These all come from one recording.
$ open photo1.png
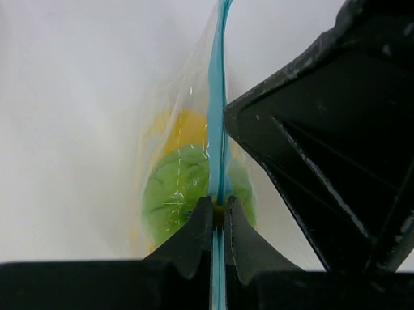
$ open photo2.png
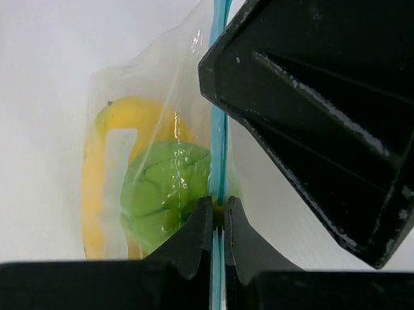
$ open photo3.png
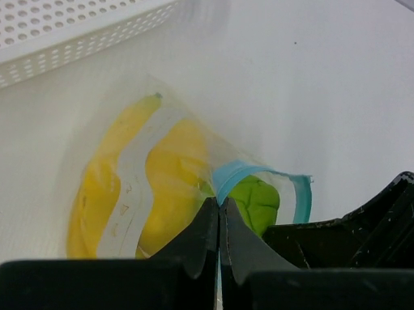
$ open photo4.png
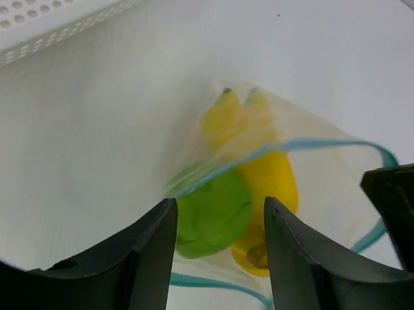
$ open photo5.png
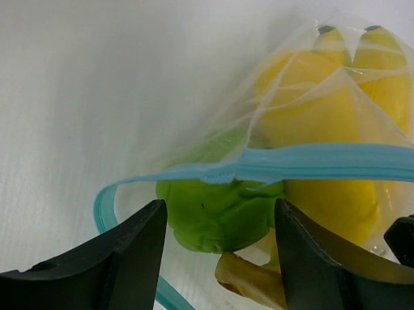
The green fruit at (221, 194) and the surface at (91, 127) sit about 3.6 inches from each other.
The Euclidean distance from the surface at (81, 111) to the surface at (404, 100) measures 7.0 inches.
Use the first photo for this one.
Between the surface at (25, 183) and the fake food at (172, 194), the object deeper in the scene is the surface at (25, 183).
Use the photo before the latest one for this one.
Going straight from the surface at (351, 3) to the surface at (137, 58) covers 16.0 inches.
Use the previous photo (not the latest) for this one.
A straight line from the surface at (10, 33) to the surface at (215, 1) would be 10.1 inches long.
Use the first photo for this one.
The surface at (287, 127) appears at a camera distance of 3.6 inches.
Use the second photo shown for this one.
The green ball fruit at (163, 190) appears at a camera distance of 6.0 inches.
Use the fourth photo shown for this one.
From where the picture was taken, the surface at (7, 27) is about 10.5 inches away.
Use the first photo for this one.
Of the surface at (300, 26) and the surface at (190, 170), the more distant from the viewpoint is the surface at (300, 26).
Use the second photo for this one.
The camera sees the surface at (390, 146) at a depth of 2.5 inches.
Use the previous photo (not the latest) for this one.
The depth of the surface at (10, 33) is 7.6 inches.
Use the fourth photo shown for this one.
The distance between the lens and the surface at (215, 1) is 15.1 inches.
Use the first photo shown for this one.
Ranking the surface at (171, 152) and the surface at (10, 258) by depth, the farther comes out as the surface at (10, 258).
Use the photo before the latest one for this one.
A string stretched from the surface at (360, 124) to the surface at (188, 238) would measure 14.7 inches.
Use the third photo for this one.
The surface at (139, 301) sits 1.2 inches from the camera.
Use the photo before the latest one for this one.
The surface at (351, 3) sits 20.8 inches from the camera.
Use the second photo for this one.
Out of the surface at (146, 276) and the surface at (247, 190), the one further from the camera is the surface at (247, 190).
